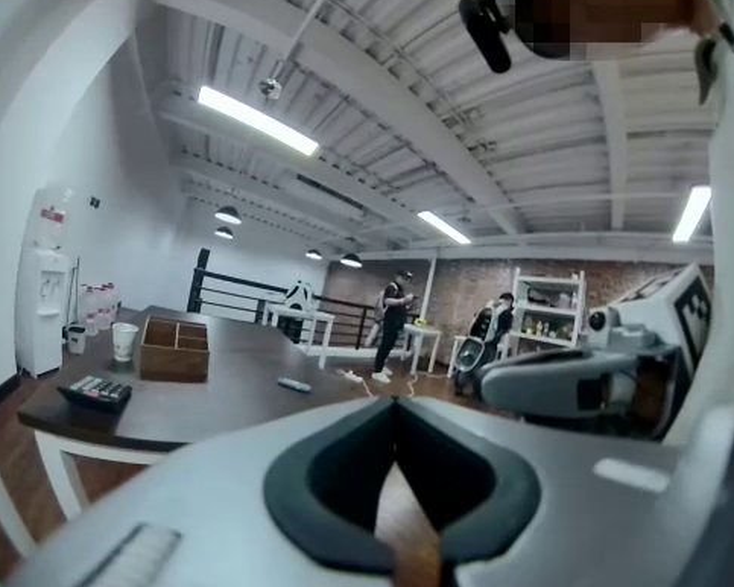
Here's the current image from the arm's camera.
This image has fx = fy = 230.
The photo places point column 248, row 137 at a depth of 2.5 m.
A string stretched from point column 417, row 225 to point column 391, row 107 would measure 2.9 m.
The Euclidean distance from point column 436, row 113 to point column 491, row 130 measures 0.6 m.
